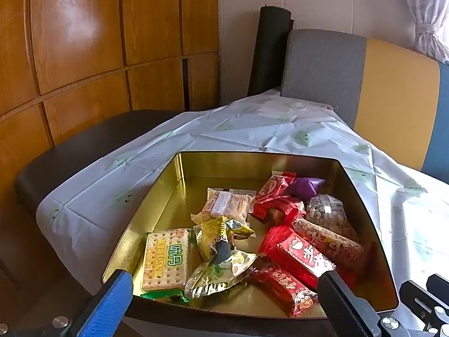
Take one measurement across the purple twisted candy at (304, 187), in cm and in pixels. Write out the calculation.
Actual span ≈ 4.2 cm
Edge pixels: (291, 182), (318, 193)
Apparent span = sqrt((318 - 291)^2 + (193 - 182)^2) = 29 px
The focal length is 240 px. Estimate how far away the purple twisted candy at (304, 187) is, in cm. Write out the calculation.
Distance from the camera = focal length * actual span / apparent span = 240 * 4.2 / 29 = 34.8 cm
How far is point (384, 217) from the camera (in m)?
0.320
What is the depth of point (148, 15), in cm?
74.7
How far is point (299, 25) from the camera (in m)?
0.998
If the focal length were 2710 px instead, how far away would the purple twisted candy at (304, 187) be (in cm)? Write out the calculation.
Distance from the camera = focal length * actual span / apparent span = 2710 * 4.2 / 29 = 392.5 cm
